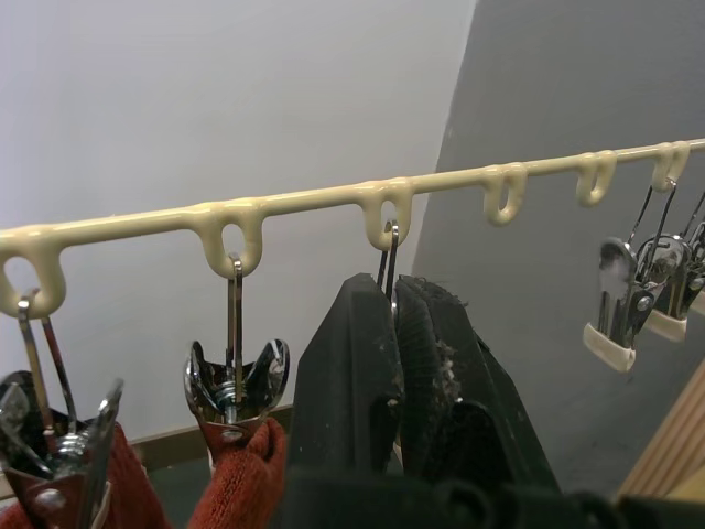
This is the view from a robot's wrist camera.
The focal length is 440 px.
[request] Say which is more distant from the camera: pixel (x=150, y=227) or pixel (x=476, y=358).
[reply] Pixel (x=150, y=227)
[request] Could you figure out which of pixel (x=72, y=64) and pixel (x=429, y=367) is farther away?
[reply] Pixel (x=72, y=64)
[request] what depth is pixel (x=496, y=427) at
Answer in inches.
[reply] 2.4 in
[request] Now find how far pixel (x=457, y=476) is from pixel (x=72, y=64). Answer in inches.
[reply] 26.7 in
[request] What is the true 3D distance from pixel (x=429, y=367) to pixel (x=495, y=429), in inches?
[reply] 0.5 in
[request] What's the distance to pixel (x=457, y=476) from the camera position, in inches?
[reply] 2.6 in
[request] How far does the camera sit from pixel (x=495, y=429), in inches?
[reply] 2.4 in
[request] What distance is there between pixel (x=150, y=227) and pixel (x=476, y=358), in inches?
[reply] 3.4 in
